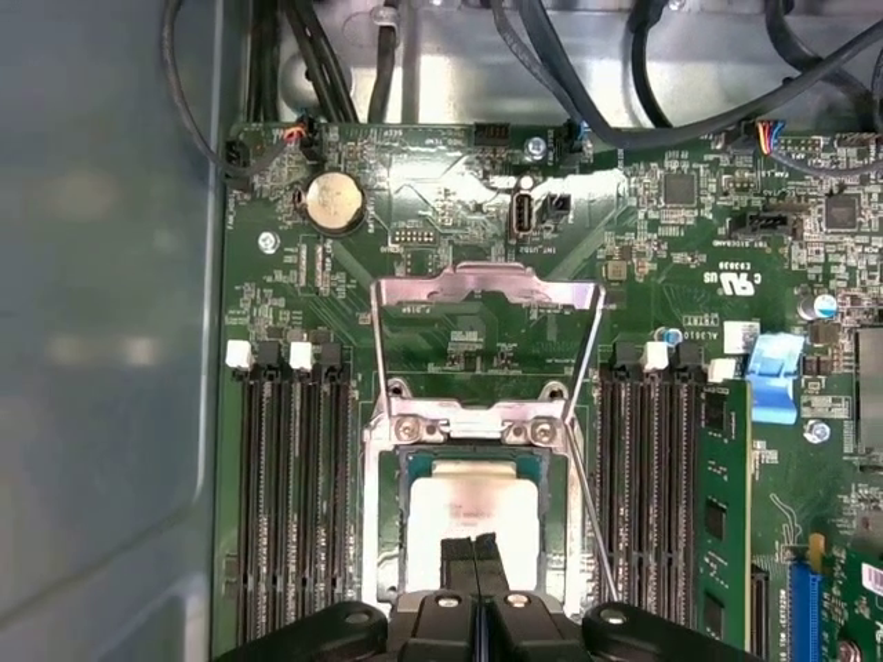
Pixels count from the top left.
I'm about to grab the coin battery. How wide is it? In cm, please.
2.1 cm.
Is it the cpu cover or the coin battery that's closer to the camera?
The cpu cover.
